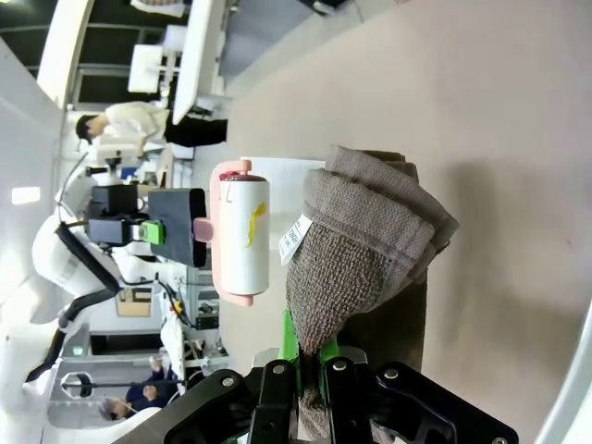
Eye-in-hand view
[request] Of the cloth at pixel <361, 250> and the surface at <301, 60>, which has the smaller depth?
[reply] the cloth at pixel <361, 250>
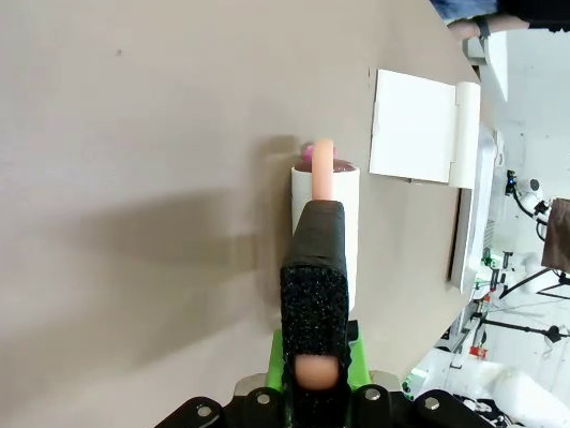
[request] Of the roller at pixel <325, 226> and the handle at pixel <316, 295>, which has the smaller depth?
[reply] the handle
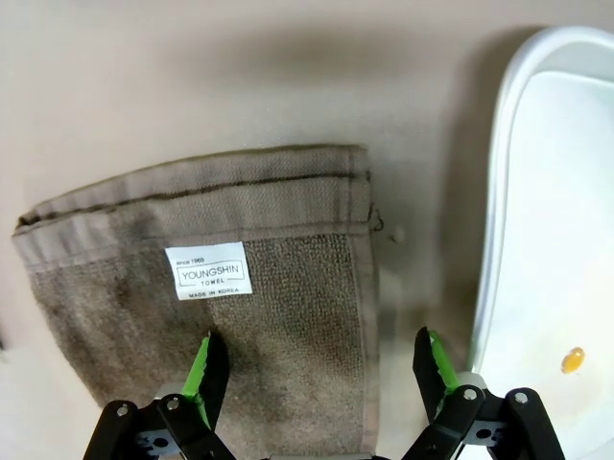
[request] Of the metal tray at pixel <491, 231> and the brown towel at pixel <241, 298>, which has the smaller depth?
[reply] the metal tray
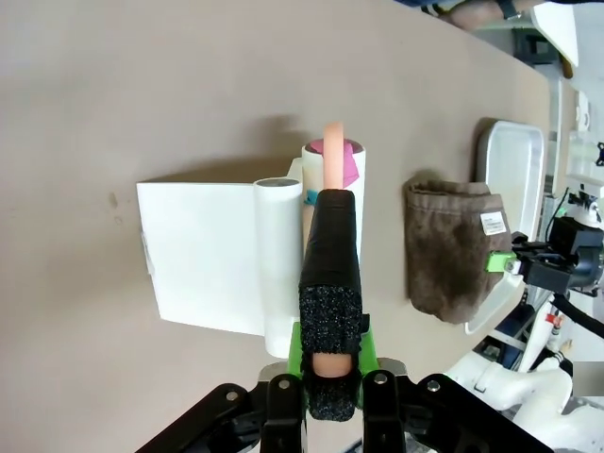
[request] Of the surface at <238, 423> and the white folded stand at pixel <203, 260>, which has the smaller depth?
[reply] the surface at <238, 423>
